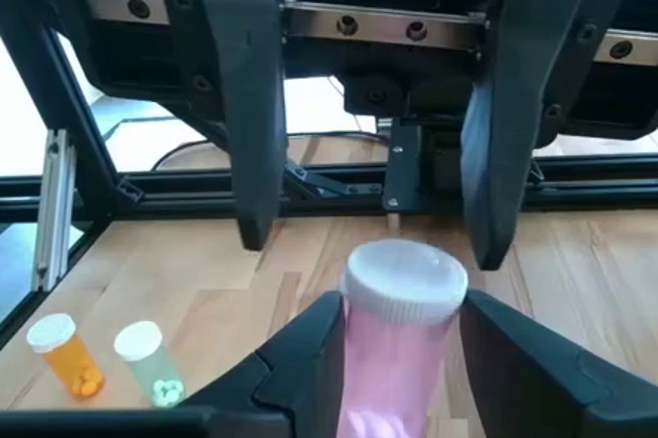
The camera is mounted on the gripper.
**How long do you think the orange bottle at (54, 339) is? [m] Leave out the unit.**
0.066

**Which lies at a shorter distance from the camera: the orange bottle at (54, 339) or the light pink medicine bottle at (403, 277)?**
light pink medicine bottle

